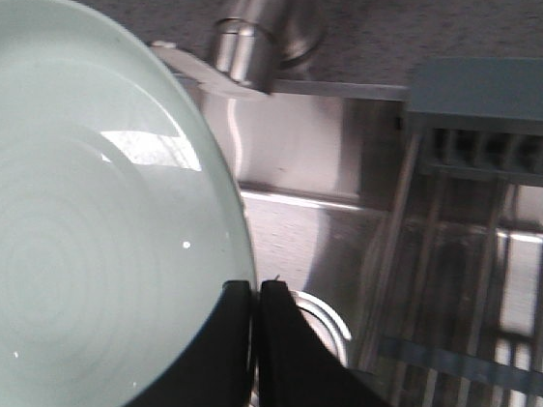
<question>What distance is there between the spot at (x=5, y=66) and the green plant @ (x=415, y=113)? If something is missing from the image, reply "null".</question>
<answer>null</answer>
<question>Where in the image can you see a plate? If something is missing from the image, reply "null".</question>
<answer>(x=74, y=231)</answer>
